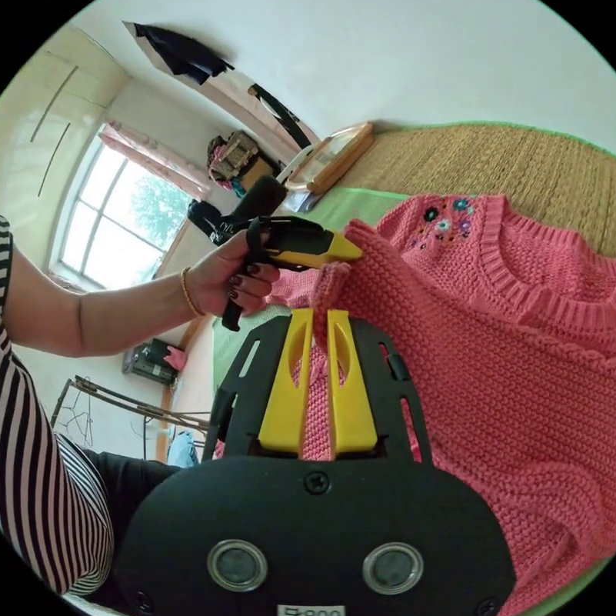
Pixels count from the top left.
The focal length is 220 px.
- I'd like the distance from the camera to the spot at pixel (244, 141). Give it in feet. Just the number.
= 7.1
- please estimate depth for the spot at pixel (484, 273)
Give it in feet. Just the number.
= 0.8
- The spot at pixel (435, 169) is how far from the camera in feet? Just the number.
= 1.3
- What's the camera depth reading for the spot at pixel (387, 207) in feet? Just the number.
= 1.5
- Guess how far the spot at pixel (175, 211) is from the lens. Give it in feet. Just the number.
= 10.7
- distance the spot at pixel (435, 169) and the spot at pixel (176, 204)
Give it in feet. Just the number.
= 13.5
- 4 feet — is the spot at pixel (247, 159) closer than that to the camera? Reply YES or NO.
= NO
